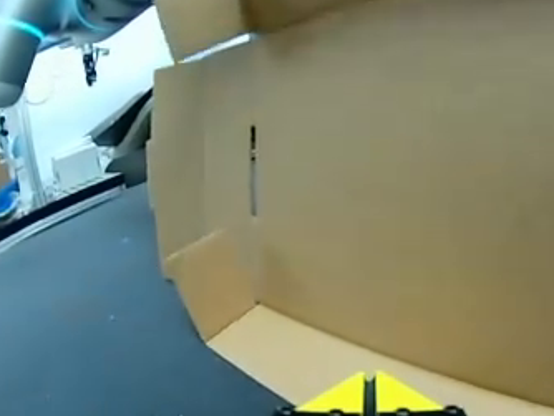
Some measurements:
Estimate depth: the point at (523, 201). Say it as you would aloud. Eight centimetres.
What is the depth separation between the point at (369, 224) and the point at (88, 247), the farther of the two? Say it as you would aloud. Twenty-three centimetres.
Find the distance between the point at (281, 275) and the camera. Say it as you would aloud. Sixteen centimetres.
The point at (546, 285) closer than 5 centimetres to the lens? Write 1 for yes and 0 for no. 0
